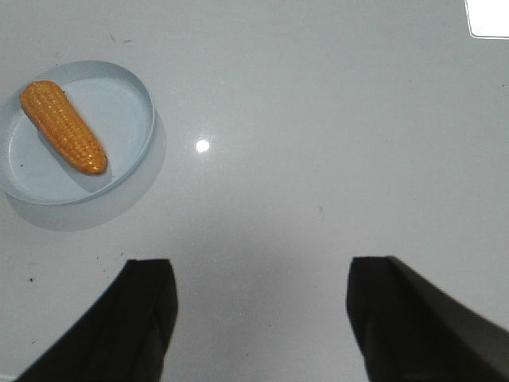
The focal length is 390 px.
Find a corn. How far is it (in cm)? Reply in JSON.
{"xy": [46, 105], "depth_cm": 41.7}
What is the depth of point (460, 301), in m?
0.346
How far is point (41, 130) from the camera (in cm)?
41.3
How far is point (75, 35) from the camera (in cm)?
51.6
